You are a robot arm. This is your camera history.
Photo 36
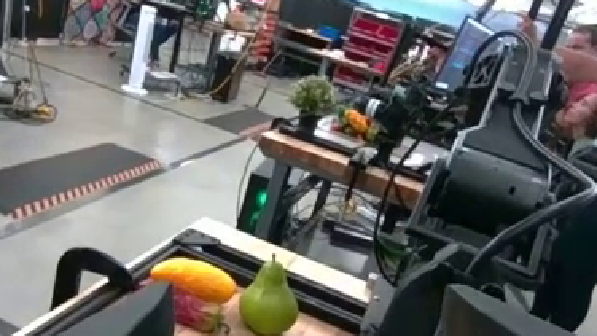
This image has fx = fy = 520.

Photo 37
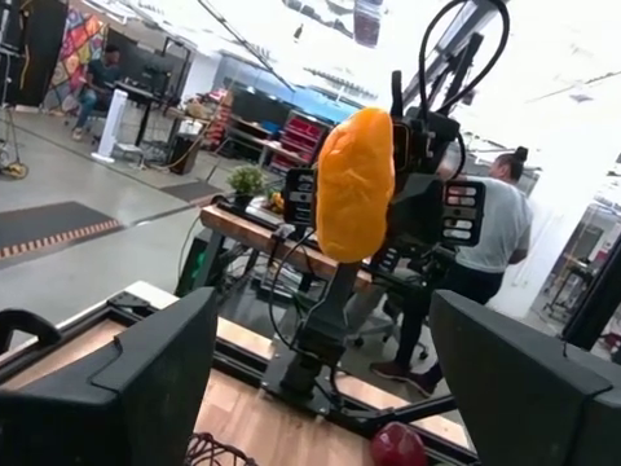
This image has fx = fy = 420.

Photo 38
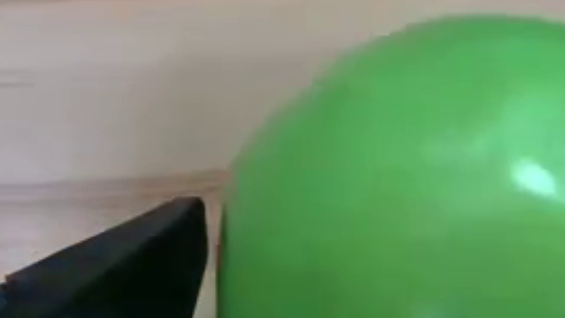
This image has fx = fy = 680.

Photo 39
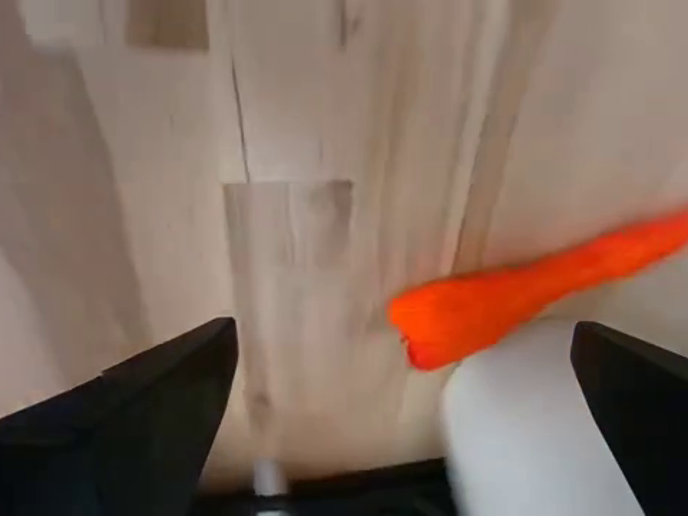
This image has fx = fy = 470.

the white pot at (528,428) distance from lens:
0.6 ft
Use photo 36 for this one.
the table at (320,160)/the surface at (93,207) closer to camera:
The table at (320,160)
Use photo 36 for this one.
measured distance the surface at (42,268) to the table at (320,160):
4.4 ft
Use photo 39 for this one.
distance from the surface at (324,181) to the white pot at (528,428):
0.4 ft
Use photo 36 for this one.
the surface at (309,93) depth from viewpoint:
6.5 ft
